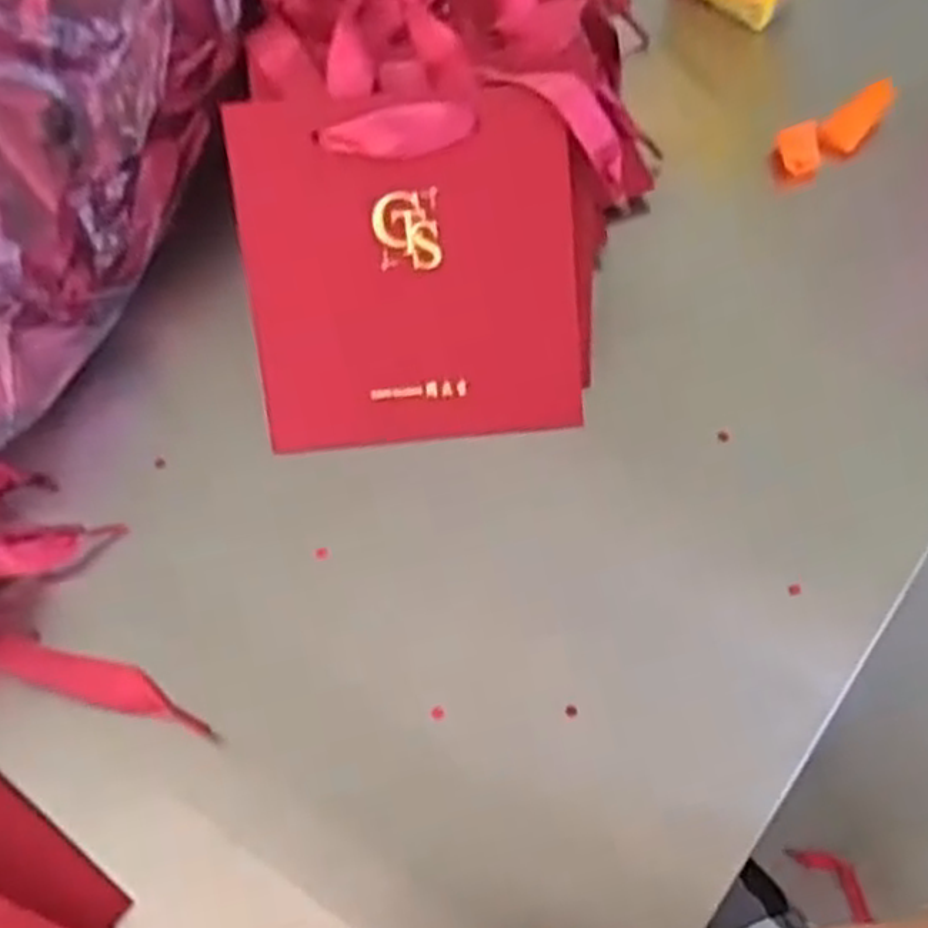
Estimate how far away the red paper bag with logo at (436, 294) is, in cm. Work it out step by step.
Edges: (236, 232), (603, 232)
Real span ~ 15.8 cm
Apparent span = 603 - 236 = 367 px
Focal length ~ 960 px
Depth = focal length * real span / apparent span = 960 * 15.8 / 367 = 41.3 cm
